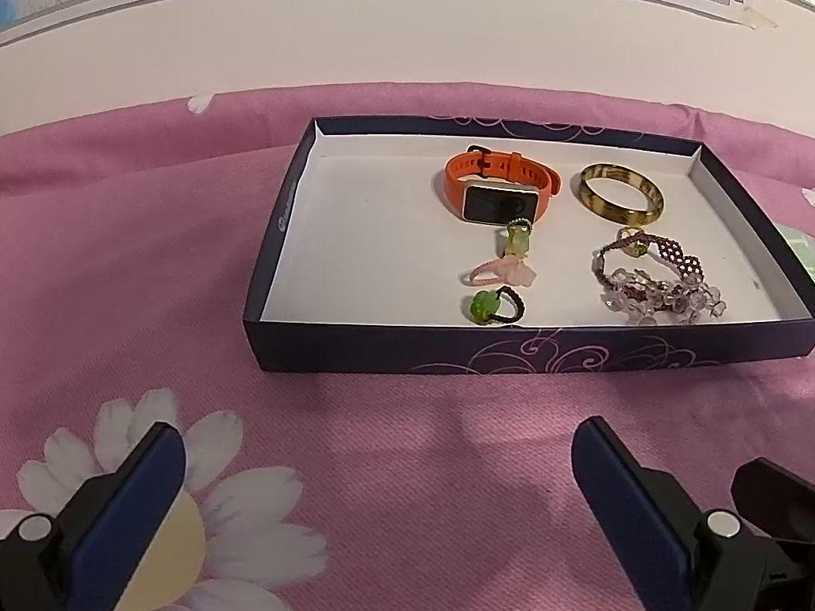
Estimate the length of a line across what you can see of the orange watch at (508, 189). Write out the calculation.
Actual size ~ 6.1 cm
Endpoints: (444, 178), (549, 197)
Apparent size = sqrt((549 - 444)**2 + (197 - 178)**2) = 107 px
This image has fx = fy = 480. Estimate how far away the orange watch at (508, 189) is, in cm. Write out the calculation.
Distance = focal length * actual size / apparent size = 480 * 6.1 / 107 = 27.4 cm
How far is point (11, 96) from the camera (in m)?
0.362
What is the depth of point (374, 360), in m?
0.194
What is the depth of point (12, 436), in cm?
17.0
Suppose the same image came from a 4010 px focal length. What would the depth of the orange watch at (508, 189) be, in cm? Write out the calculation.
Distance = focal length * actual size / apparent size = 4010 * 6.1 / 107 = 228.6 cm
